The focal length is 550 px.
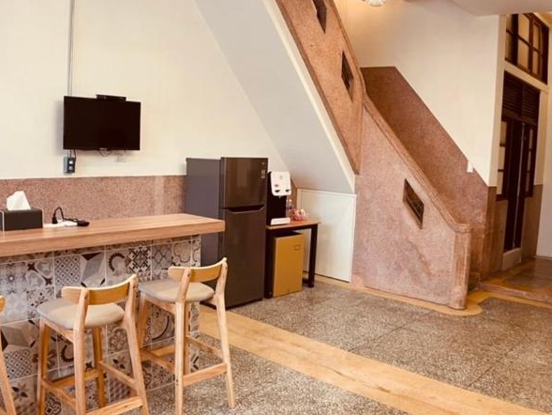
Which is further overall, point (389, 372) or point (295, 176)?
point (295, 176)

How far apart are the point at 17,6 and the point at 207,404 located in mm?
3453

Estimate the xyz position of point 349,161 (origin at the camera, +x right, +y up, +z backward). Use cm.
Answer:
(83, 51, -617)

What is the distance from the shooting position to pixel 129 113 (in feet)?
16.8

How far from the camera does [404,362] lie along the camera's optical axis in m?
4.21

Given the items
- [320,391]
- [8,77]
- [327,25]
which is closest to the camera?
[320,391]

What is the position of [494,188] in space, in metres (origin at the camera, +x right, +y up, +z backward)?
(2.66, 0.23, -6.61)

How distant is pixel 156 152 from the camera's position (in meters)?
5.51

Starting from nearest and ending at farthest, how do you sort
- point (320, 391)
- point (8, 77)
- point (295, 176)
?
point (320, 391) → point (8, 77) → point (295, 176)

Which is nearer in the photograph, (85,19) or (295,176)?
(85,19)

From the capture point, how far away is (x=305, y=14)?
539cm

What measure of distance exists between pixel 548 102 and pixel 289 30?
5.11m

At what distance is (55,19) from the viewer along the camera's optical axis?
15.6 feet

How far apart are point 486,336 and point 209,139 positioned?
3391mm

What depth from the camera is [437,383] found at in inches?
152

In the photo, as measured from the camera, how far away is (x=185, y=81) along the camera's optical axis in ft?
18.6

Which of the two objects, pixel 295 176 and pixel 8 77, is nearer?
pixel 8 77

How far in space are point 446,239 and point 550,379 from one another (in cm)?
193

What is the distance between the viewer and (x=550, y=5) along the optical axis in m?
5.50

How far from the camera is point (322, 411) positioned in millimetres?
3407

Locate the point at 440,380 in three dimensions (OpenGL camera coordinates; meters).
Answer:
(1.20, -1.25, -3.91)

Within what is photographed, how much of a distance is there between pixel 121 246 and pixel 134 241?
166 millimetres

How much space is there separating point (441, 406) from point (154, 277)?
206 centimetres
